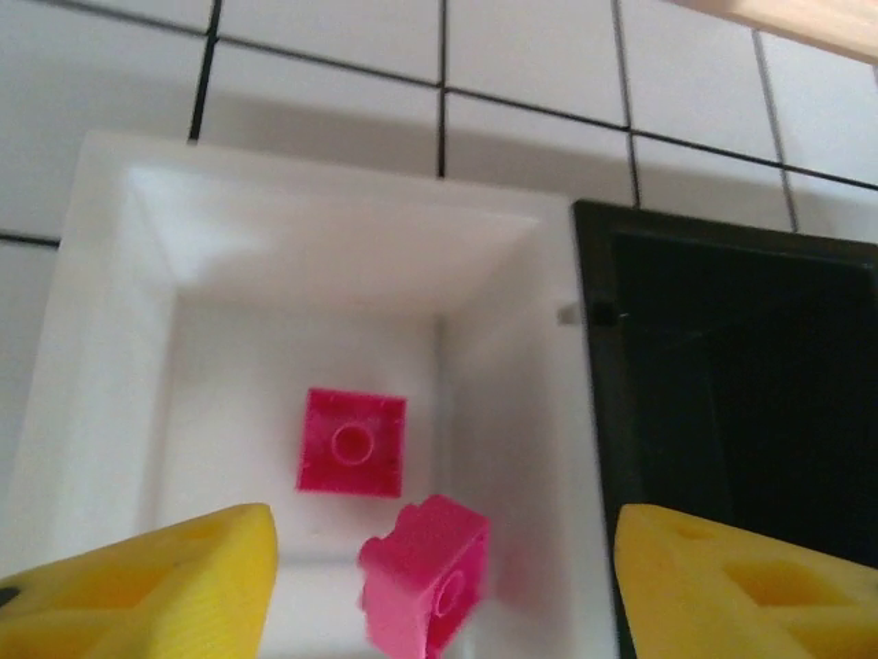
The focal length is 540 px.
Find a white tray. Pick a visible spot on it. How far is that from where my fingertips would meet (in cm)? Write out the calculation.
Where the fingertips would meet: at (444, 530), depth ≈ 9.4 cm
White tray: at (229, 282), depth ≈ 17.7 cm
Ahead = object depth − fingertip depth = 17.7 − 9.4 = 8.3 cm
Right of the fingertips ≈ -6.9 cm
Down from the fingertips ≈ -5.1 cm
Straight-line distance = √(ahead² + right² + down²) = √(8.3² + (-6.9)² + (-5.1)²) = 11.9 cm
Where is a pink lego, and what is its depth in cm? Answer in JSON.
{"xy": [425, 570], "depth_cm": 13.7}
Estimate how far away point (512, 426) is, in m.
0.16
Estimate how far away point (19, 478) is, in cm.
9.9
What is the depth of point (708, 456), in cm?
22.9
